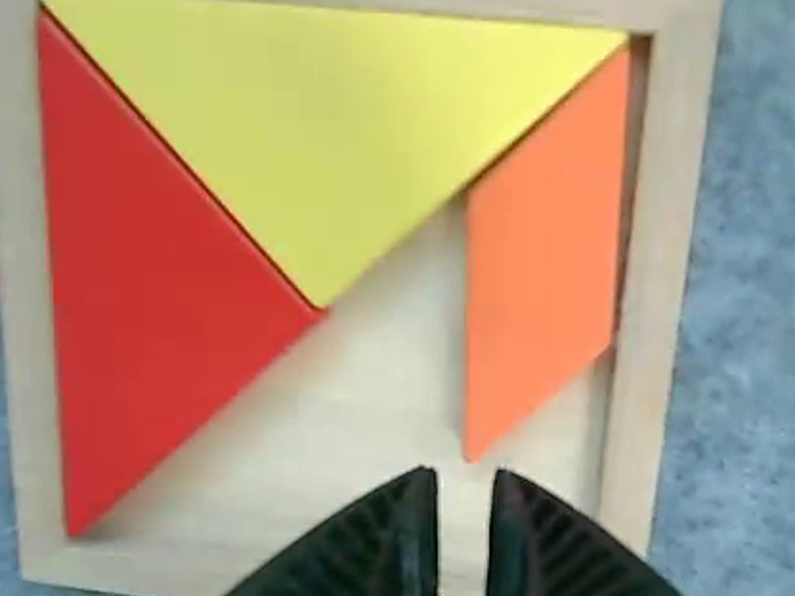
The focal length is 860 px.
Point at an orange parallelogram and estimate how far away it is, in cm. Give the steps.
Pixel: (539, 258)
Edge pixels: (466, 251), (620, 259)
Size in the image = sqrt((620 - 466)^2 + (259 - 251)^2) = 154 px
Actual size ≈ 2.6 cm
Distance from the camera = focal length * actual size / size in the image = 860 * 2.6 / 154 = 14.5 cm
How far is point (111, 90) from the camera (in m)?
0.142
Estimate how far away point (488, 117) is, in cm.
13.9
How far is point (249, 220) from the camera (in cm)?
14.6
